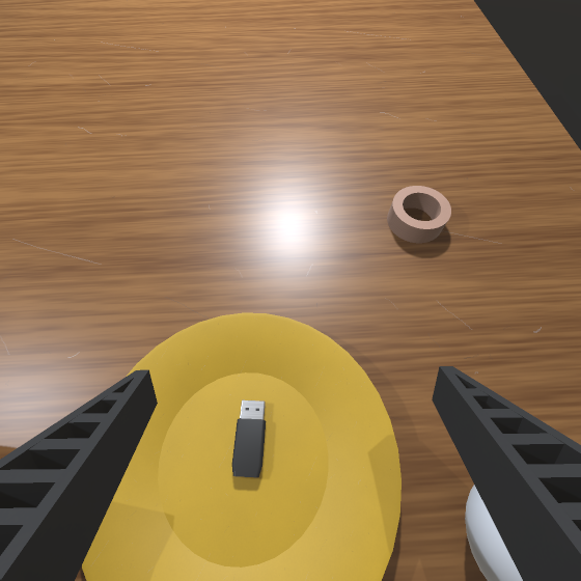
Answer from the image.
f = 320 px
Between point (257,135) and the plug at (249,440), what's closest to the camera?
plug at (249,440)
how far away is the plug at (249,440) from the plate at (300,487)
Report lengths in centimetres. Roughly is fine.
4
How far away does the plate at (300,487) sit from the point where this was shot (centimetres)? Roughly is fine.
19
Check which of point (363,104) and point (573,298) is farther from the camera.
point (363,104)
